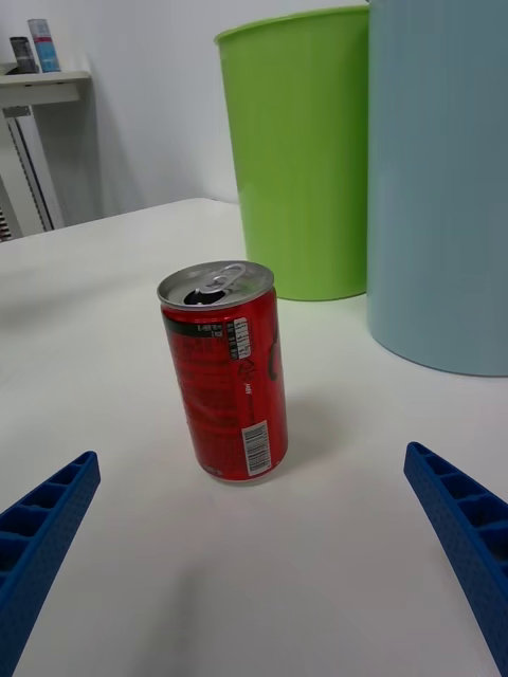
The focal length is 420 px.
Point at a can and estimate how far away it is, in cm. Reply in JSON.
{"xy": [225, 371], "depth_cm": 17.7}
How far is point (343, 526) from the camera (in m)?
0.188
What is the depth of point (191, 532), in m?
0.193
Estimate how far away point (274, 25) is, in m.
0.289
